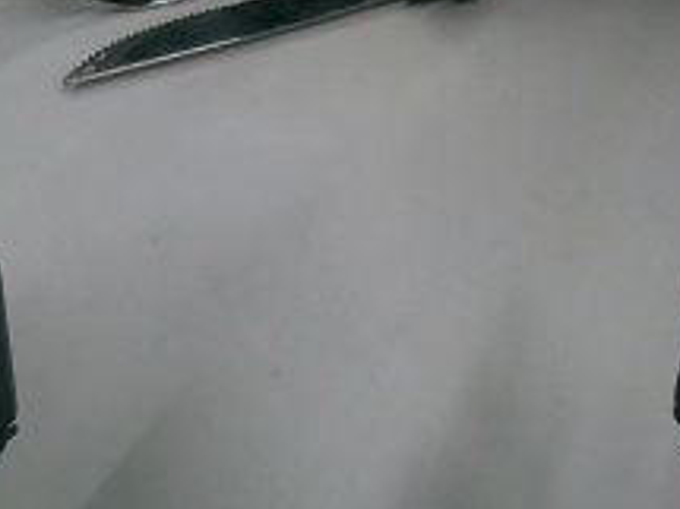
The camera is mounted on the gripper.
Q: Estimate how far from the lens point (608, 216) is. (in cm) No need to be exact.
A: approximately 18 cm
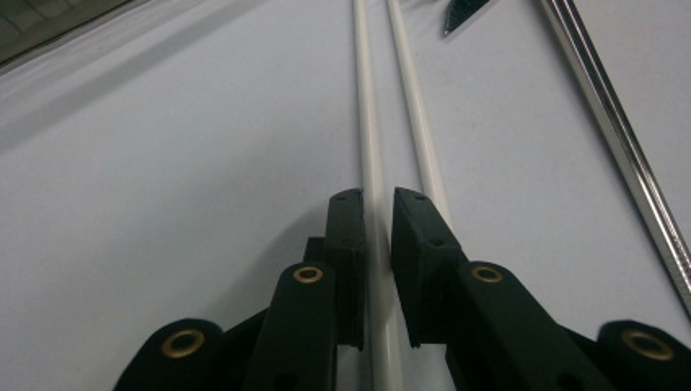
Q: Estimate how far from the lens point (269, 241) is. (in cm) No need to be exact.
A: approximately 11 cm
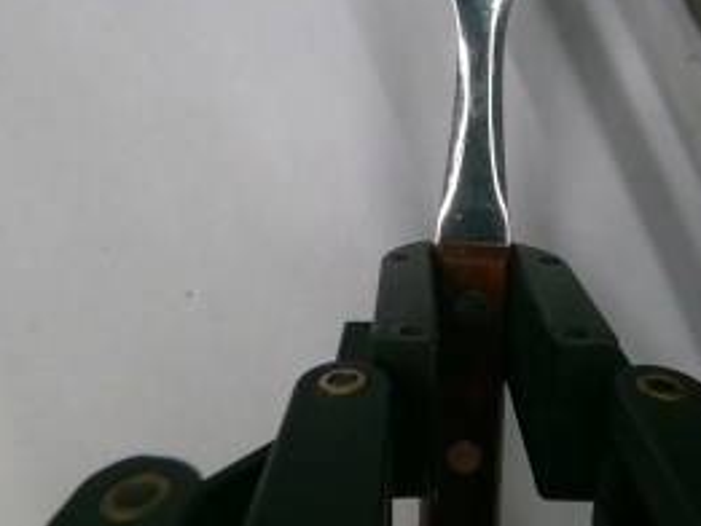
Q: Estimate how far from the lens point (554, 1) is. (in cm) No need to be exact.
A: approximately 12 cm
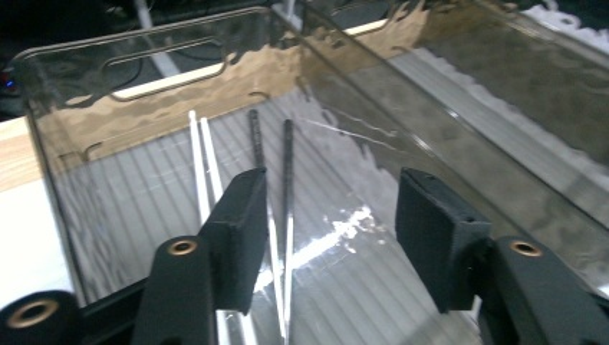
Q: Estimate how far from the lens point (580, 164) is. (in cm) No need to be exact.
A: approximately 27 cm
